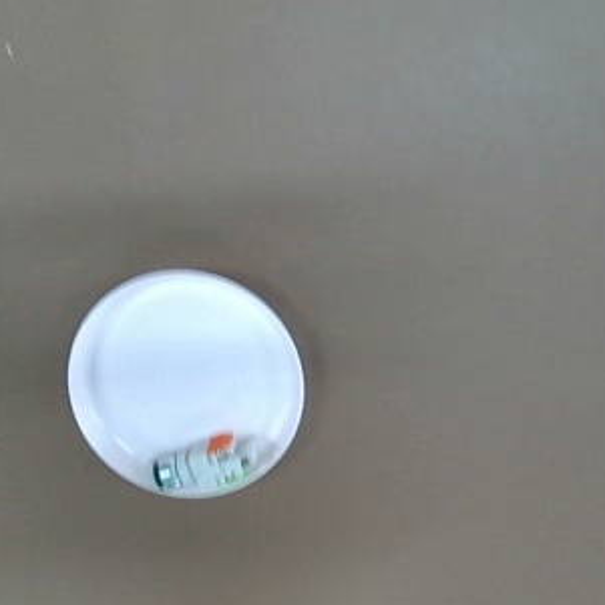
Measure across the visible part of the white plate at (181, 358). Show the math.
Actual size ≈ 18.3 cm
Opposite edges: (69, 383), (302, 383)
Apparent size = 302 - 69 = 233 px
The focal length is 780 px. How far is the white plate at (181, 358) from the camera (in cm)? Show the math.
Distance = focal length × actual size / apparent size = 780 × 18.3 / 233 = 61.3 cm
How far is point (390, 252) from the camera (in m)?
0.589
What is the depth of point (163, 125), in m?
0.568
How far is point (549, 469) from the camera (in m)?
0.636
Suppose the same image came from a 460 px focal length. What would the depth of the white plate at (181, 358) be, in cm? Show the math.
Distance = focal length × actual size / apparent size = 460 × 18.3 / 233 = 36.1 cm
